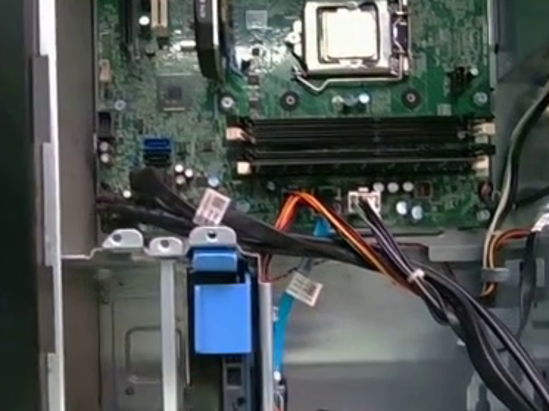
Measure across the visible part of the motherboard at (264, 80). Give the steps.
Actual span ≈ 24.3 cm
Endpoints: (97, 80), (490, 80)
Apparent span = 490 - 97 = 393 px
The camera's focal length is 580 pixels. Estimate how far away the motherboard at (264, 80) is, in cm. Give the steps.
Distance from the camera = focal length × actual span / apparent span = 580 × 24.3 / 393 = 35.9 cm
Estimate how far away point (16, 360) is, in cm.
20.4
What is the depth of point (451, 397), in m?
0.378
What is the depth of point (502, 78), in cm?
36.4
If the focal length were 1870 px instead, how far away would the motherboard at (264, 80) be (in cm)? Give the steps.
Distance from the camera = focal length × actual span / apparent span = 1870 × 24.3 / 393 = 115.6 cm
